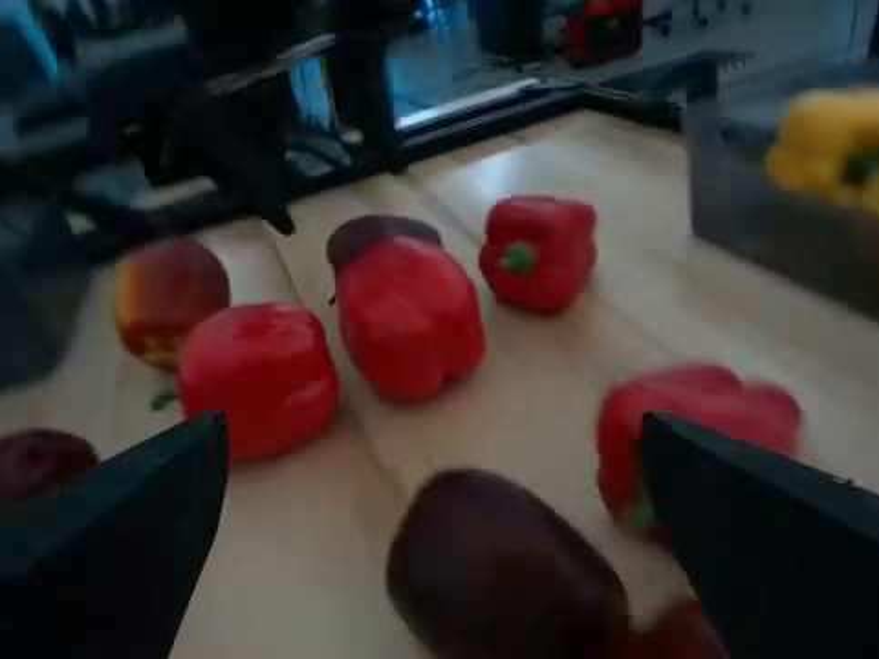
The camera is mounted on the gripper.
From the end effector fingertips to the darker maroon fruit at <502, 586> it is 3.5 in.
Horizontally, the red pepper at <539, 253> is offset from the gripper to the right.
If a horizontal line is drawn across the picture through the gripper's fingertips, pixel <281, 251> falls above it.
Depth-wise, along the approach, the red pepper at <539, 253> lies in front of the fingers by 9.8 in.
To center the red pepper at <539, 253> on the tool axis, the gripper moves 3.2 in right and 0.9 in down.
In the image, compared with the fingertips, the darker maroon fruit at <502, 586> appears lower.
